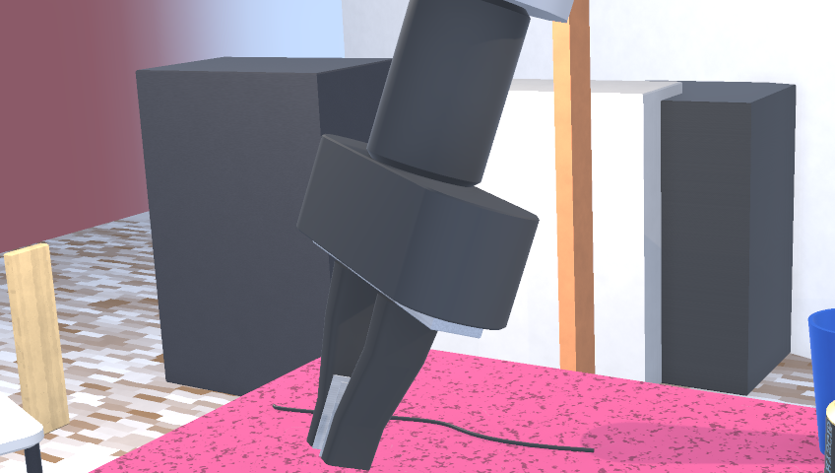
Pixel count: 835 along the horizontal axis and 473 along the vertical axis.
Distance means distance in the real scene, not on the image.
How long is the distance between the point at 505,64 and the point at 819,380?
1.451 feet

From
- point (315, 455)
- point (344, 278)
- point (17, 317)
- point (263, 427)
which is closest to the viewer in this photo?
point (344, 278)

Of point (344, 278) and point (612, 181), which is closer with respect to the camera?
point (344, 278)

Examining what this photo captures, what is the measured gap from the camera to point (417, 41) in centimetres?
51.0

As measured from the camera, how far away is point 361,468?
0.543m

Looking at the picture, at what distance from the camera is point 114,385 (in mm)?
3875

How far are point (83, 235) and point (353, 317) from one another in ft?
18.639

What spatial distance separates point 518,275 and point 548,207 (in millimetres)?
3133

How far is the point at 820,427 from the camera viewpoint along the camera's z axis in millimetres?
860

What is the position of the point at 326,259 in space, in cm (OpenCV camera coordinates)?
(-25.0, 6.3, 343.4)

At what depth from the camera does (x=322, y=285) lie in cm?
346.1

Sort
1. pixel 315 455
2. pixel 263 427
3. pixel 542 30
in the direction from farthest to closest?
1. pixel 542 30
2. pixel 263 427
3. pixel 315 455

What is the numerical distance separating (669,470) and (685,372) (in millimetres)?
2841

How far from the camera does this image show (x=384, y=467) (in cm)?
87.8

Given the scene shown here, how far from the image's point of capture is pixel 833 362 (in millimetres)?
832

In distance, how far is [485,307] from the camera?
0.475 m

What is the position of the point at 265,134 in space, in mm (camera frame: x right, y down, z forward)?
(-419, -281, 3453)

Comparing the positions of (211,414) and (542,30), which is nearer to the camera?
(211,414)

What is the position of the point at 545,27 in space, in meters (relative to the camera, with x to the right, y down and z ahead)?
(0.461, -0.757, 4.532)

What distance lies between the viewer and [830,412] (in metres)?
0.654

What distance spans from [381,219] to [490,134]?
60 millimetres

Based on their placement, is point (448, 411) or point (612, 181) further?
point (612, 181)
